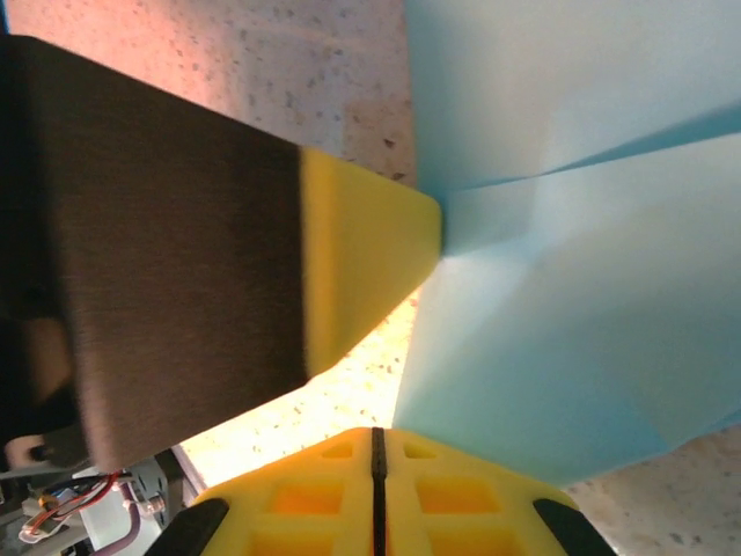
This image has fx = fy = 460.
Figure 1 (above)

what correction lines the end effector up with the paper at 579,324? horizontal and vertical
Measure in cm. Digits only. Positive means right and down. (3.4, -3.1)
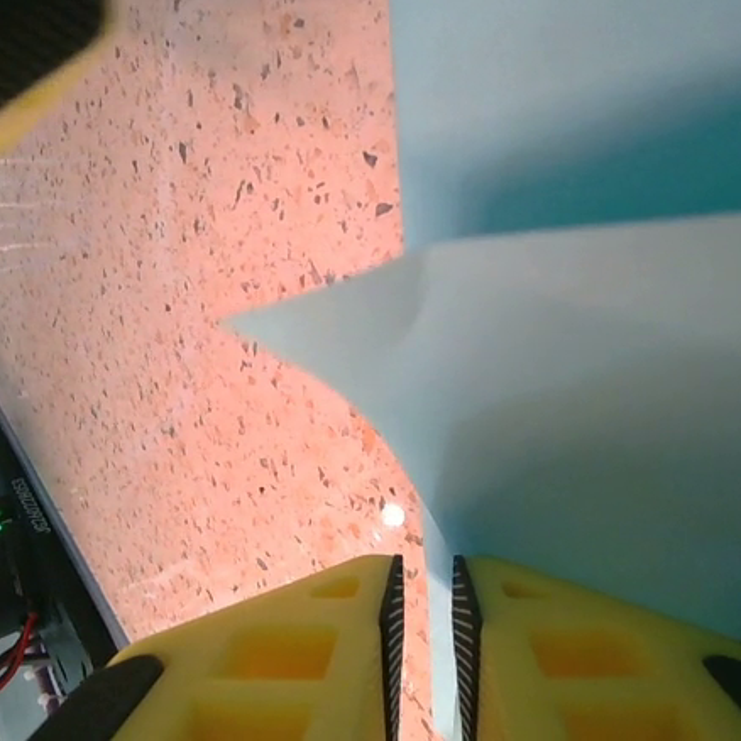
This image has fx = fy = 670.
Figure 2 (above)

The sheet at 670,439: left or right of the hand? right
